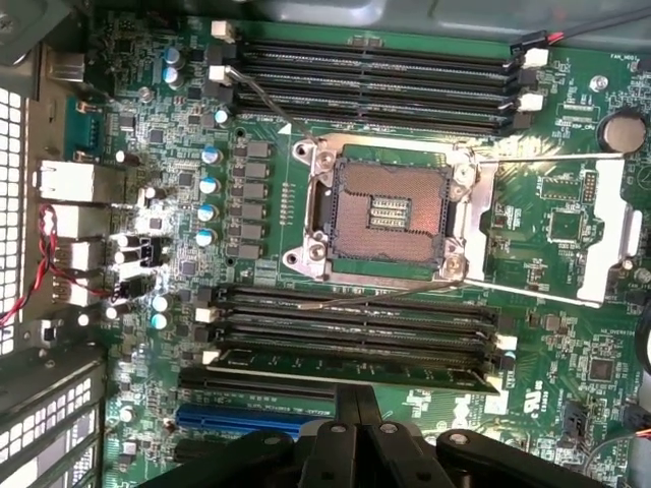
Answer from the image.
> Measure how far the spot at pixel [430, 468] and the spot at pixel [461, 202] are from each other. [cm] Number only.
14
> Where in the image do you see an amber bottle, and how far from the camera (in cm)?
no amber bottle visible
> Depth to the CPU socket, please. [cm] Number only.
21
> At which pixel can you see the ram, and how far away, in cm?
[351, 364], 20cm
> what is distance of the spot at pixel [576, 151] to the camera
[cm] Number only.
20
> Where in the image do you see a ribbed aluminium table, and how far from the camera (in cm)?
not visible
